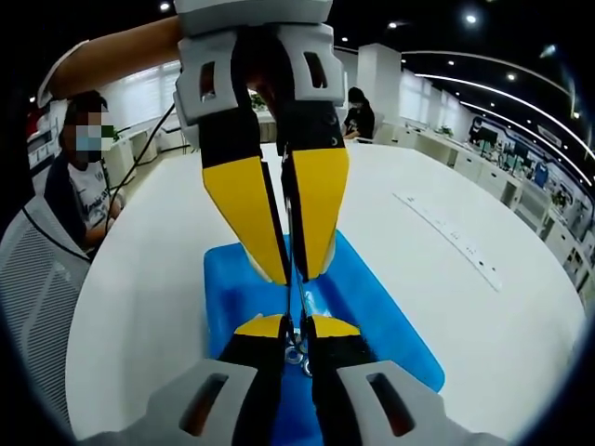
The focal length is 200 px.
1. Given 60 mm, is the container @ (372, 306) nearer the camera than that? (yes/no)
no
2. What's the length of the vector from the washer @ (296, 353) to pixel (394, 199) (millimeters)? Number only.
336
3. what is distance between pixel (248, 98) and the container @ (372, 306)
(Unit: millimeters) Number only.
150
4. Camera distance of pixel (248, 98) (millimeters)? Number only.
64
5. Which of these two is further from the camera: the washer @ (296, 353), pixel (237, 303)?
pixel (237, 303)
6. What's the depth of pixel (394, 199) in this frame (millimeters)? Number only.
359
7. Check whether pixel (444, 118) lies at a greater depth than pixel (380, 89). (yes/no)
yes
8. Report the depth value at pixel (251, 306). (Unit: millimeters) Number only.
164
